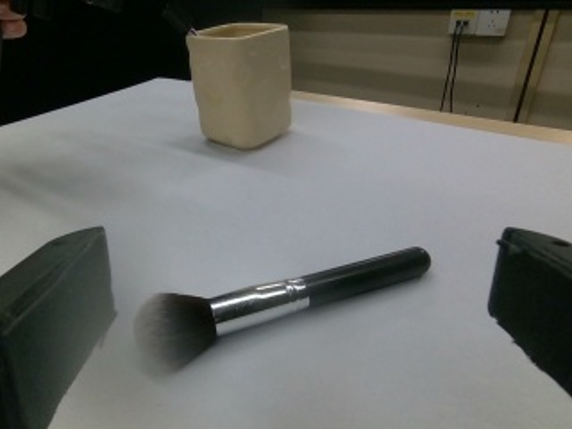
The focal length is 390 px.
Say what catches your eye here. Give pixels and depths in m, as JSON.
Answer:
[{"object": "brush", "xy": [279, 299], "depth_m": 0.199}]

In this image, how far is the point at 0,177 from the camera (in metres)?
0.369

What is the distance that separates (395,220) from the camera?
0.279 m

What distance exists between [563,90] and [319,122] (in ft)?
3.890

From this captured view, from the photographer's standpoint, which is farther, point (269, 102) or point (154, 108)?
point (154, 108)

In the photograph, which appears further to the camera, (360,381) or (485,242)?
(485,242)

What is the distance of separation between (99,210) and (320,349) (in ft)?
0.716

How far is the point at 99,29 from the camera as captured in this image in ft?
2.606

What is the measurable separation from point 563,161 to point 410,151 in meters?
0.125

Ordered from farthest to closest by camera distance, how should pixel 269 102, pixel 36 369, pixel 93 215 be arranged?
1. pixel 269 102
2. pixel 93 215
3. pixel 36 369

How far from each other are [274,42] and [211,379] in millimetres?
302

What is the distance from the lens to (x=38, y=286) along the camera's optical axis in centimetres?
6.1

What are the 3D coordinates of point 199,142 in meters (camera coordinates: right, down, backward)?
(-0.096, -0.080, -0.422)

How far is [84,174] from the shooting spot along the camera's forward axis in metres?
0.368

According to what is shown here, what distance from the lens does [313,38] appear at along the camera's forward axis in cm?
161.0

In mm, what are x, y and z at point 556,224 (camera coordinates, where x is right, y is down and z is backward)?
(181, 7, -268)

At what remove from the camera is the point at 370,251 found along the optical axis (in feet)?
0.825

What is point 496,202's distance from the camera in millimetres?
294
